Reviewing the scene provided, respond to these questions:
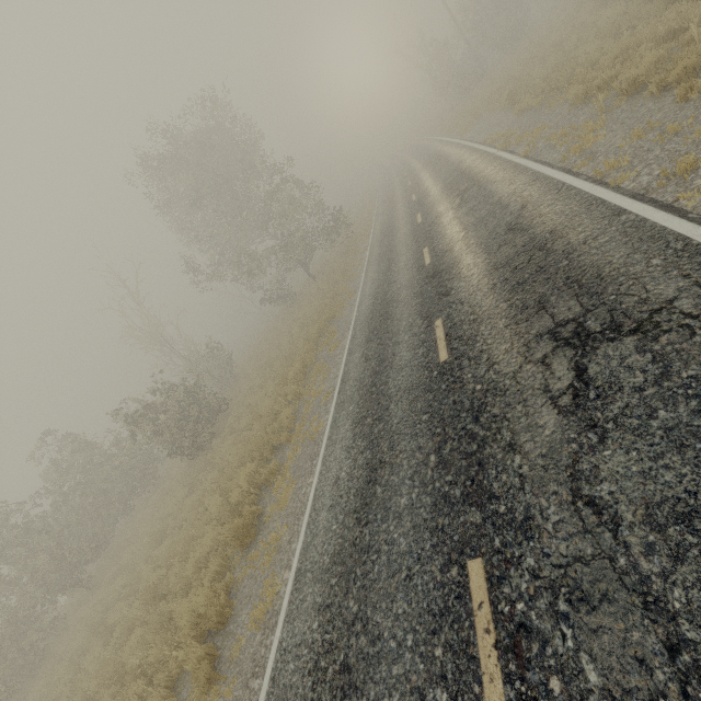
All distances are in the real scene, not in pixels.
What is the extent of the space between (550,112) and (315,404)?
12.6 m

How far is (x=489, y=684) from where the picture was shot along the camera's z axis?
284 cm

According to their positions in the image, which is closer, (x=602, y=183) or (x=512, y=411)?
(x=512, y=411)

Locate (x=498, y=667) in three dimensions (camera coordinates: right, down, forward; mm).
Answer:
(1212, 2589, 2861)

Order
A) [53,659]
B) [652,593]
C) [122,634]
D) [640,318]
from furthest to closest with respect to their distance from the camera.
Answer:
[53,659] → [122,634] → [640,318] → [652,593]

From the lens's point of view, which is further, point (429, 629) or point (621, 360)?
point (621, 360)

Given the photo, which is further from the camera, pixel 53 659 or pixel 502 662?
pixel 53 659

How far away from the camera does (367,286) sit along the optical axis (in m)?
14.8

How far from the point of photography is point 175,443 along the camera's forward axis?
17.6 meters

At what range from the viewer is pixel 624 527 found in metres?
2.84

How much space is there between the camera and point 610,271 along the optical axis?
191 inches

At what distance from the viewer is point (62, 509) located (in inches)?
752

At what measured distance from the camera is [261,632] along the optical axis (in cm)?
588

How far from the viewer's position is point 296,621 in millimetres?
5133

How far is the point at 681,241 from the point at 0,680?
88.6 feet

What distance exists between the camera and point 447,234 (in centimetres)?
1092

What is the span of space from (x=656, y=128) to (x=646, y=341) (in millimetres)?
5579

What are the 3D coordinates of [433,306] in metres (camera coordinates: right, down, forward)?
(1.96, -1.05, 8.31)

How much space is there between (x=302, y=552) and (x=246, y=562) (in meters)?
2.51

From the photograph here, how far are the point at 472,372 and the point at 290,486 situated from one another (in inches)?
208

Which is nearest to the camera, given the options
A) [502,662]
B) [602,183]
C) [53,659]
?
[502,662]

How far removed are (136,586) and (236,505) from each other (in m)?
6.07

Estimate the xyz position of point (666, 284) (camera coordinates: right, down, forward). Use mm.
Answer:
(3670, -770, 4070)
